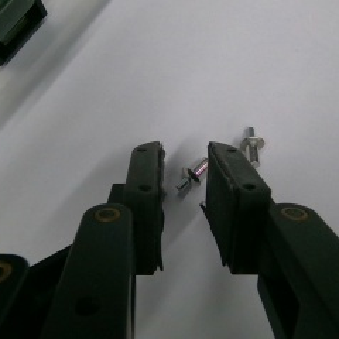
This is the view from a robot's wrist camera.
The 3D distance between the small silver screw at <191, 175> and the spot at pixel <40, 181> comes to 5.8cm.
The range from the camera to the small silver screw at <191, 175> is 11.9cm.
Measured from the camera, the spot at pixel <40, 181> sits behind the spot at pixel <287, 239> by 5.1cm.
